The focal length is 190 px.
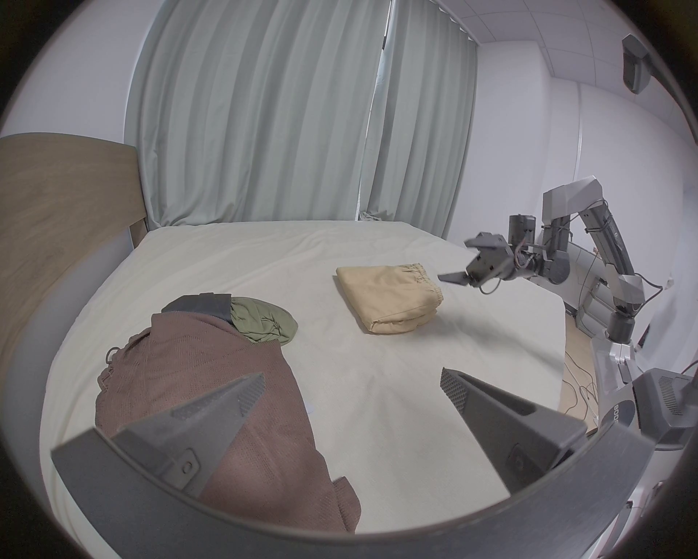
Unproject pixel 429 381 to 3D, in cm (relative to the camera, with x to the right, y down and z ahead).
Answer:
(14.2, 17.8, 29.2)

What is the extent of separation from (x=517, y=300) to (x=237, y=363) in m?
0.92

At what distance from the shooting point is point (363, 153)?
4.058 feet

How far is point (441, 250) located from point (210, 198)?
1.41 metres

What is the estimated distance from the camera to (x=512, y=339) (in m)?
0.41

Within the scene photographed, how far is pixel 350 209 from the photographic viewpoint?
143.0 cm

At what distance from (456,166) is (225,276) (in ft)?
7.69

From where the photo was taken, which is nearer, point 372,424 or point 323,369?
point 372,424

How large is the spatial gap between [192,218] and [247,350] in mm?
1076

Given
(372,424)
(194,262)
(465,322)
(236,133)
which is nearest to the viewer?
(372,424)

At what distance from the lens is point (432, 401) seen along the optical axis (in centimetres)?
25.7

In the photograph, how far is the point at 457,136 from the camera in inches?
60.04

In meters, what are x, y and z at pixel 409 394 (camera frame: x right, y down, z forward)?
(0.097, 0.185, 0.268)

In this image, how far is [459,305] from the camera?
0.52 meters

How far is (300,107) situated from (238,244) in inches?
36.17

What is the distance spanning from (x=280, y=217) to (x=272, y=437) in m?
1.25

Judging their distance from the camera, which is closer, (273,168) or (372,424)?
(372,424)

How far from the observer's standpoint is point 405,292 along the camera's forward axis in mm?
460

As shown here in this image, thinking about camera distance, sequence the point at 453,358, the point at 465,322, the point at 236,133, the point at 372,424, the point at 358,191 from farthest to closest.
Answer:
the point at 358,191
the point at 236,133
the point at 465,322
the point at 453,358
the point at 372,424

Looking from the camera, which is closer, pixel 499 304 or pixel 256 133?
pixel 499 304

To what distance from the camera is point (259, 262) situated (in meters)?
0.58

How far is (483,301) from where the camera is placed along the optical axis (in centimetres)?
56.2

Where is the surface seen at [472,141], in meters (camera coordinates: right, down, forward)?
(1.400, -1.564, 1.598)
